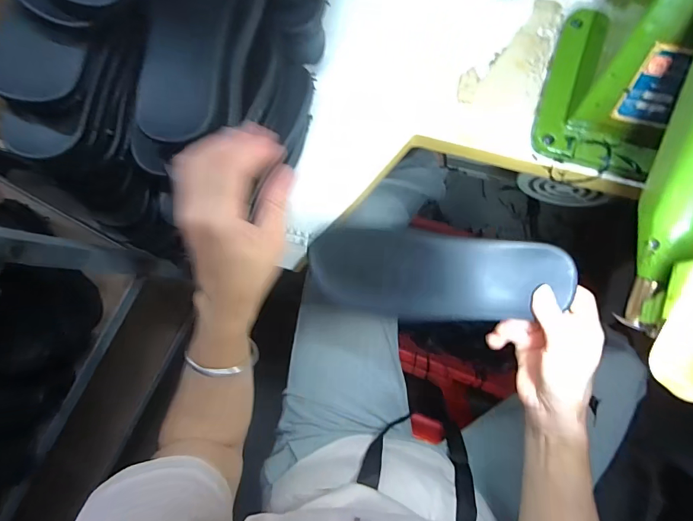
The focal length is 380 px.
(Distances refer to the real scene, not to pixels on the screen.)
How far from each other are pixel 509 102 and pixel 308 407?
481 millimetres

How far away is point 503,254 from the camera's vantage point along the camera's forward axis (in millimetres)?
348

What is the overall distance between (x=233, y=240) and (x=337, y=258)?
0.15 metres

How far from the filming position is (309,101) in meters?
0.46

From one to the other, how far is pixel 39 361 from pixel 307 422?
0.39 m

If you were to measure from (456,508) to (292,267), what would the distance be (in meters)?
0.33

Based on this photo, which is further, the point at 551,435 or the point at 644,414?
the point at 644,414

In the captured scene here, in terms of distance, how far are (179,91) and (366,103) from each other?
0.790ft

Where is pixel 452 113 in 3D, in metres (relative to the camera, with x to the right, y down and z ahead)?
(0.134, -0.186, 0.479)

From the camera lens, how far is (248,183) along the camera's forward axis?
269mm

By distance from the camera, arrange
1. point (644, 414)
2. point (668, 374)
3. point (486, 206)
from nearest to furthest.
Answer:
point (668, 374)
point (644, 414)
point (486, 206)

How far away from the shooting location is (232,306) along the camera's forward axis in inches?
11.62

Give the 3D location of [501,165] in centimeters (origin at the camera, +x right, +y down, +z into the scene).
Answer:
(19.6, -12.0, 47.7)

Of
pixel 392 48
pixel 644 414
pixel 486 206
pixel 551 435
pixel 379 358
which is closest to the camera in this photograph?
pixel 551 435

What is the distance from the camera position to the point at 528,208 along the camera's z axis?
1189 mm

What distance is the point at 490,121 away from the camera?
46.6cm

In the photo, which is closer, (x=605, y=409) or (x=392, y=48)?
(x=392, y=48)

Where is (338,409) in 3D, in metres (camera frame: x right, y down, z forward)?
(-0.011, 0.207, 0.535)

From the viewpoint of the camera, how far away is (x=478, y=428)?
0.65 m

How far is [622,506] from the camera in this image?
997 mm

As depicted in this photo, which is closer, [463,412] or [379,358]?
[379,358]

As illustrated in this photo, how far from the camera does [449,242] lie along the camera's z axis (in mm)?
361

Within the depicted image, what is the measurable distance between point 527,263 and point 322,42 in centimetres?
34.8
